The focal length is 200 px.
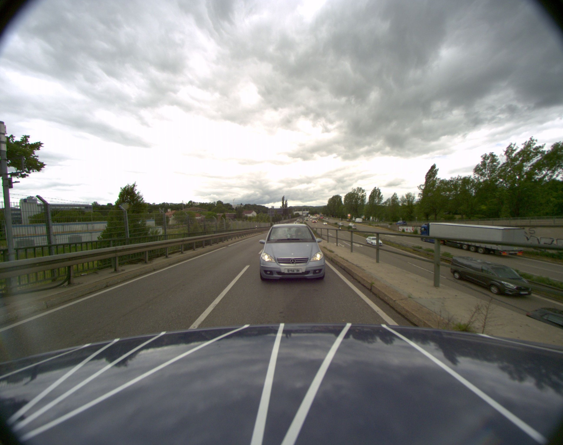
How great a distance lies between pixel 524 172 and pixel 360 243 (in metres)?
35.7

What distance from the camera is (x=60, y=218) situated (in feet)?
18.1

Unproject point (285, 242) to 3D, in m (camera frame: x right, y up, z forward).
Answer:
(0.09, -0.61, 6.80)

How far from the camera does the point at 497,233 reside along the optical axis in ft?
87.7

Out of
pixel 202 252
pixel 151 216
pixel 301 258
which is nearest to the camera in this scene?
pixel 301 258

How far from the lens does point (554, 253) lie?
2523 cm

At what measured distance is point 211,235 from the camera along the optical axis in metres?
15.7

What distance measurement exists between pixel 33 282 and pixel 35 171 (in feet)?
12.1

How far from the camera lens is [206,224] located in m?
15.5

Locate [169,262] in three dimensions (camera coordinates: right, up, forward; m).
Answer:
(-4.90, -1.63, 8.60)

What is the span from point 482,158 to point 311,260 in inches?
2516

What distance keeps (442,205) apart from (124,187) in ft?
209

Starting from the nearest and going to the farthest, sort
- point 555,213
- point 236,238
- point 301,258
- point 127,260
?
point 301,258, point 127,260, point 236,238, point 555,213

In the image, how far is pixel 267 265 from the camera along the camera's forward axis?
513 centimetres

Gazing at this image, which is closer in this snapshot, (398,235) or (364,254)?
(364,254)

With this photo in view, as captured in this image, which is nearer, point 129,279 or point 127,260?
point 129,279

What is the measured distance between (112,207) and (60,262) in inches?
296

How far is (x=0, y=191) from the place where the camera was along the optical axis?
407 cm

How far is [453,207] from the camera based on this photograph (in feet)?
154

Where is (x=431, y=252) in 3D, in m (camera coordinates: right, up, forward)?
(20.24, -3.76, 26.90)

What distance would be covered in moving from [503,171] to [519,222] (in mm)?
20143

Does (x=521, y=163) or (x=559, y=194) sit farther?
(x=521, y=163)

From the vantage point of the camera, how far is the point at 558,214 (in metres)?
31.7
